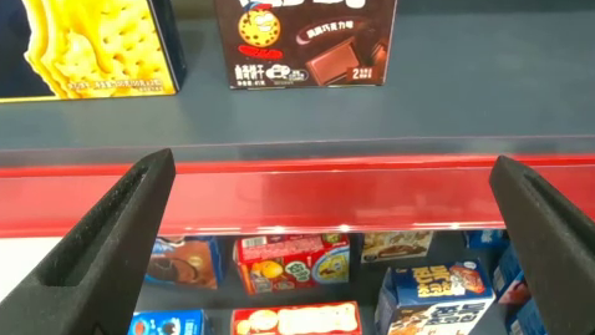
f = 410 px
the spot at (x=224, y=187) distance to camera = 20.8 centimetres
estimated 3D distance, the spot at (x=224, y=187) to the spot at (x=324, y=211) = 5.2 centimetres
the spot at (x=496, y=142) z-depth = 21.0 centimetres
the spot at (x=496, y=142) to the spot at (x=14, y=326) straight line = 21.2 centimetres
